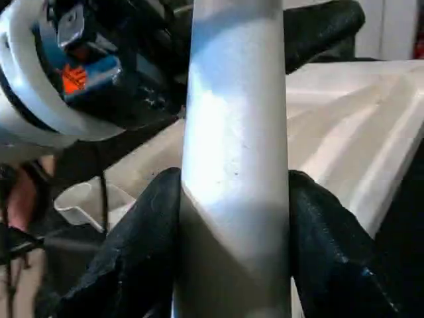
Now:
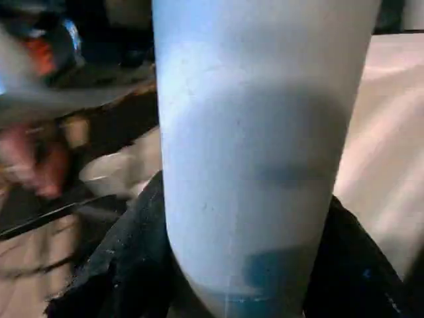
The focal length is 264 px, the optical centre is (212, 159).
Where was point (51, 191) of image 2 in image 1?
[19, 224]
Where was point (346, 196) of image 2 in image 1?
hidden
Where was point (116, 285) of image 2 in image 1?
on the gripper
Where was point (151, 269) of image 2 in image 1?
on the gripper
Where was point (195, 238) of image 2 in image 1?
hidden
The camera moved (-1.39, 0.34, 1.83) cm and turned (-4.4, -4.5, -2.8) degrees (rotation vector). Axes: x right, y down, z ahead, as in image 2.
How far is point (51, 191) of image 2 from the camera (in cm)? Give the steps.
In image 1: (19, 224)
Lens distortion: small
Corrected for the turn = (19, 224) rotated by (4.4, 4.5, 2.8) degrees = (49, 192)
Shift in x = 49 - 51 = -2 px, too small to triangulate
Depth ≈ 35.7 cm
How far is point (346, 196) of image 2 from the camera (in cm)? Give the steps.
In image 1: hidden, so can't triangulate
Depth ≈ 22.6 cm
